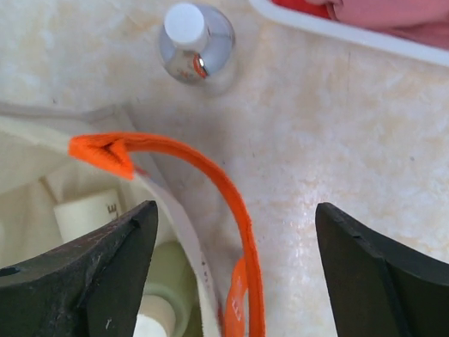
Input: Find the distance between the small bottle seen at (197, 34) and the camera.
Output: 24.9 centimetres.
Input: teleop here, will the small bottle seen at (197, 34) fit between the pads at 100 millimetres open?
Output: Yes.
